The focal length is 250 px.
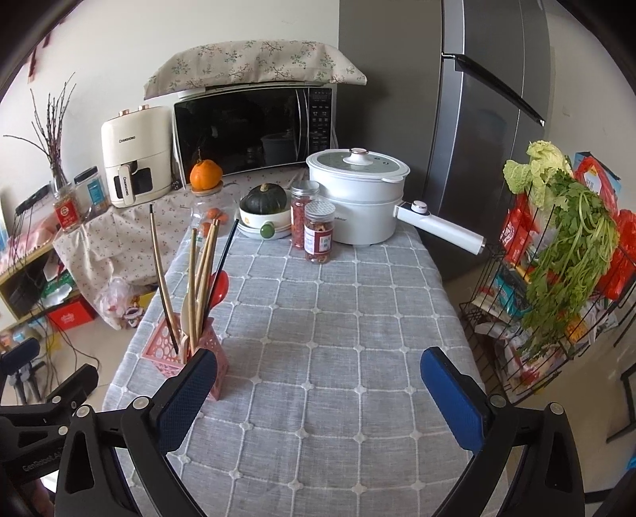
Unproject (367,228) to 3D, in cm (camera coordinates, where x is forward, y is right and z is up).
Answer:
(50.5, 10.1, 11.0)

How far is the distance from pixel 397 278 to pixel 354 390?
249 millimetres

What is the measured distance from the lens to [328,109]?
23.09 inches

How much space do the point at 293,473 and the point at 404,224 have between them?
0.609 m

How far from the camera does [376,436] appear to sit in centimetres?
25.2

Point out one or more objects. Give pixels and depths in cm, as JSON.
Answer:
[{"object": "white electric pot", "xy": [358, 199], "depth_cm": 45.8}, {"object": "holder", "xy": [159, 350], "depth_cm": 25.3}, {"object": "dark squash", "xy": [264, 207], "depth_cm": 52.7}]

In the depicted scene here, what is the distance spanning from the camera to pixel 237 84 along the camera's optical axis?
1.468 feet

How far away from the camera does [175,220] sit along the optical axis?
0.639 metres

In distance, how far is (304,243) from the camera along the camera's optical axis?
52.2 cm

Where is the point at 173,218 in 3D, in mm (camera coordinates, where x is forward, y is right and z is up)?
(632, -444, 186)

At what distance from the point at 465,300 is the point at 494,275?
42.9cm

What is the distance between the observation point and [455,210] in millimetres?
629

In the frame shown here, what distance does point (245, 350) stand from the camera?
34.8 cm

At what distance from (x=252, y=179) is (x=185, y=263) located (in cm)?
33.6

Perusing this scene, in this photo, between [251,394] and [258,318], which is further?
[258,318]

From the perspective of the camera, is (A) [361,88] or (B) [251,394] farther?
(A) [361,88]

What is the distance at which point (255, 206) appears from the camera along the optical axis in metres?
0.527

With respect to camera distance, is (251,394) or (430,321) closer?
(251,394)
